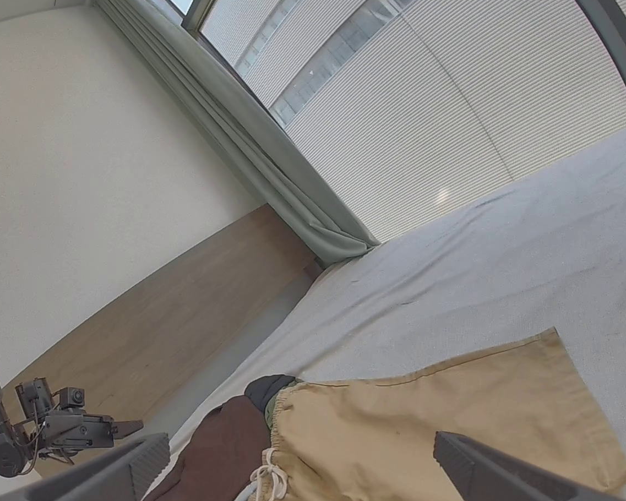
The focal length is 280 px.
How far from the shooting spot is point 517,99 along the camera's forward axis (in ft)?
2.827

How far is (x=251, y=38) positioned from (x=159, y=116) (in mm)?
614

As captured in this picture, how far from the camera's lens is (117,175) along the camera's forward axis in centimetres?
109.1

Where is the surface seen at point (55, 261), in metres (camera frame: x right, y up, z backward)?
(-0.931, -0.007, -0.809)

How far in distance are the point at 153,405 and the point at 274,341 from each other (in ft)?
1.575

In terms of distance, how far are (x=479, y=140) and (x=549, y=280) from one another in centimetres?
80.8

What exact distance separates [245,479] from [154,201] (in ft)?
3.759

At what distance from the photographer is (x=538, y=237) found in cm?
51.2

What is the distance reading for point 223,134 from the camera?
135.3cm

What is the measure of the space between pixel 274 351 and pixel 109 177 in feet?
3.344

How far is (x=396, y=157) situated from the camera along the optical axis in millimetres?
1187

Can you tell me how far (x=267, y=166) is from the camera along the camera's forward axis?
52.10 inches

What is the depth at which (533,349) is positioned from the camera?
0.964 ft

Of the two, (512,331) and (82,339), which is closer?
(512,331)

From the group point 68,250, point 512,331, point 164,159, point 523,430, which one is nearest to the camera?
point 523,430

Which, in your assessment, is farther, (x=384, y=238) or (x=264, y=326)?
(x=384, y=238)

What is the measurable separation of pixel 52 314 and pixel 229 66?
1402 mm

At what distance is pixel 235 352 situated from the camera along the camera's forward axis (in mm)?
1052

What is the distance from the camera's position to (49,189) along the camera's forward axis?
2.891 ft

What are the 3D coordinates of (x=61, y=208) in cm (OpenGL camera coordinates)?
(-97.6, 19.7, -88.8)

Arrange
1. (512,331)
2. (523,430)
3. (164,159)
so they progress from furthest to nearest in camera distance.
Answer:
(164,159)
(512,331)
(523,430)

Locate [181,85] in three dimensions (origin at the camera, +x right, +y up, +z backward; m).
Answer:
(-0.674, 0.891, -1.336)

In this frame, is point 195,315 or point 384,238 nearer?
point 195,315
